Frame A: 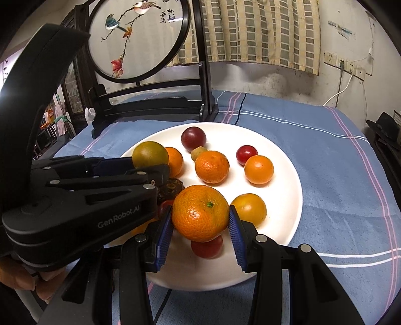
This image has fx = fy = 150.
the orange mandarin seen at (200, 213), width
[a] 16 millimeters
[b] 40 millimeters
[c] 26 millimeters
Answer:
b
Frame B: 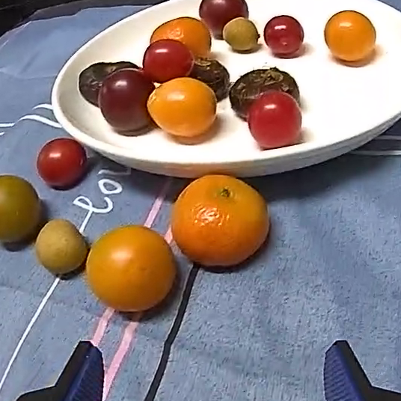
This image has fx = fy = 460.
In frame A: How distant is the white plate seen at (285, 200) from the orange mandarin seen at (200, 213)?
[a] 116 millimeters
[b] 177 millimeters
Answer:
a
